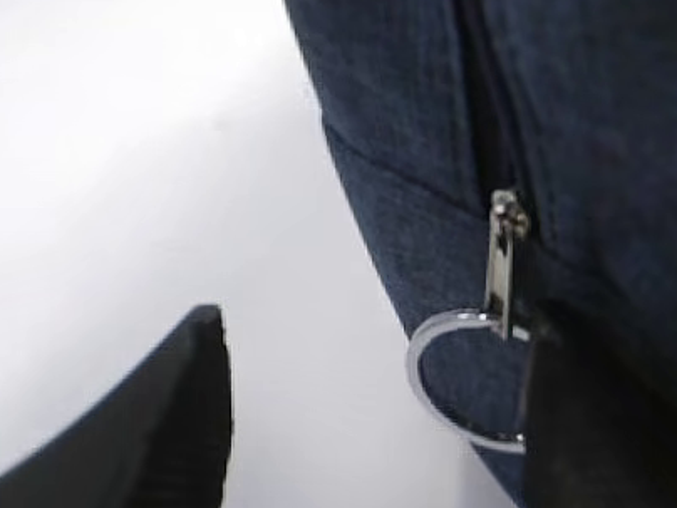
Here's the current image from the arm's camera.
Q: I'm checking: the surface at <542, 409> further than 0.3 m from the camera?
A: No
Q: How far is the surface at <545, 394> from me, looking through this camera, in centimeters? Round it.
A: About 11 cm
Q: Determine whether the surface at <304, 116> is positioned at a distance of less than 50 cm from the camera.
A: Yes
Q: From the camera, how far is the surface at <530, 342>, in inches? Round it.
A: About 5 in
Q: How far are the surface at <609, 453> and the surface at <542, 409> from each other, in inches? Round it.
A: About 1 in
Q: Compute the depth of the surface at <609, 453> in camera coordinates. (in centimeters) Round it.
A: About 9 cm
